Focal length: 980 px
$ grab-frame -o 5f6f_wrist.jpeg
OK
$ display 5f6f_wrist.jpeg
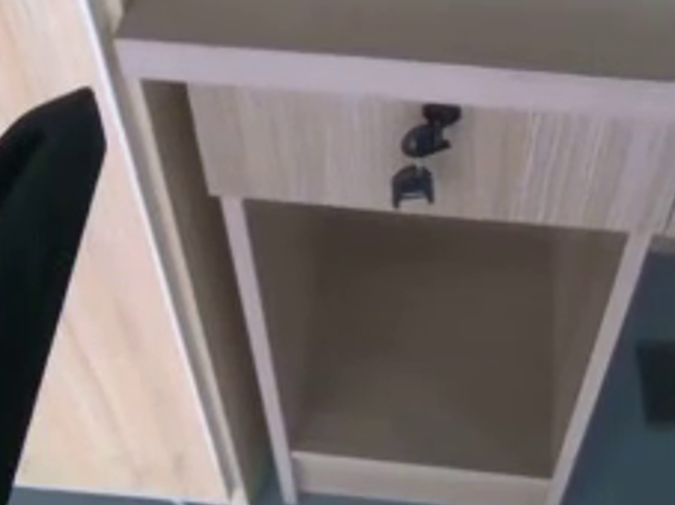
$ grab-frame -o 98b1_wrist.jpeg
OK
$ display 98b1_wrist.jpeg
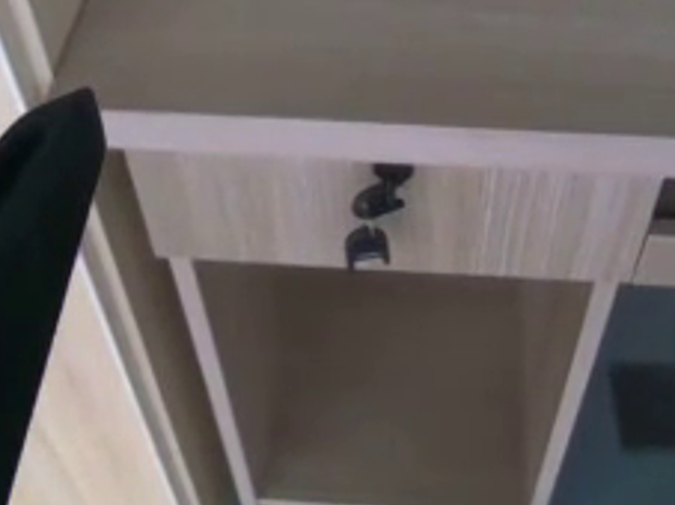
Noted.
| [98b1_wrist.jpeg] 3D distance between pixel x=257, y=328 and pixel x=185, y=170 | 0.381 m |
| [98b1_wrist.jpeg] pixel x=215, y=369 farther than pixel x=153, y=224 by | 0.173 m |
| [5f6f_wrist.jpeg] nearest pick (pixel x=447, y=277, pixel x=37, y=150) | pixel x=37, y=150 |
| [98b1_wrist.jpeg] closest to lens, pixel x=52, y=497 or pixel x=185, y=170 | pixel x=185, y=170 |
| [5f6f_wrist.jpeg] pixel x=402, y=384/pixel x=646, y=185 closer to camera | pixel x=646, y=185 |
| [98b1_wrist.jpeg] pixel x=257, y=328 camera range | 0.906 m |
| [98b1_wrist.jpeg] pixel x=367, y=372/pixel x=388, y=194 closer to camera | pixel x=388, y=194 |
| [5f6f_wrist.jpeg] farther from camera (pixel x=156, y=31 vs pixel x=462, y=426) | pixel x=462, y=426 |
